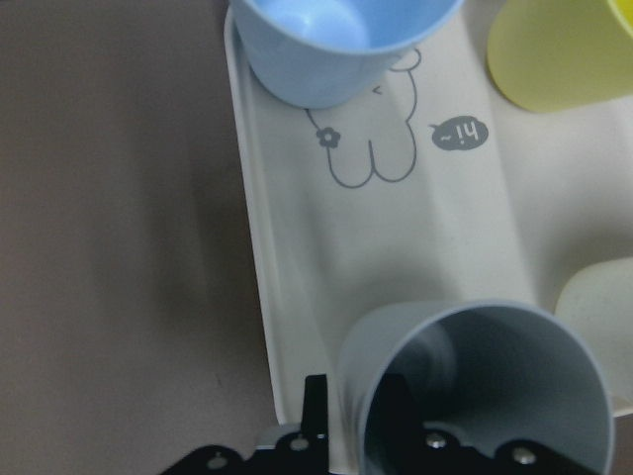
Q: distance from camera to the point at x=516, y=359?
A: 16.1 cm
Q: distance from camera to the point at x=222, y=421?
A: 19.3 cm
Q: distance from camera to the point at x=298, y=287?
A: 19.9 cm
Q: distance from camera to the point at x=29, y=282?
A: 18.4 cm
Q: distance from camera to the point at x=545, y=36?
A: 16.5 cm
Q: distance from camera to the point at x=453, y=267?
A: 21.1 cm
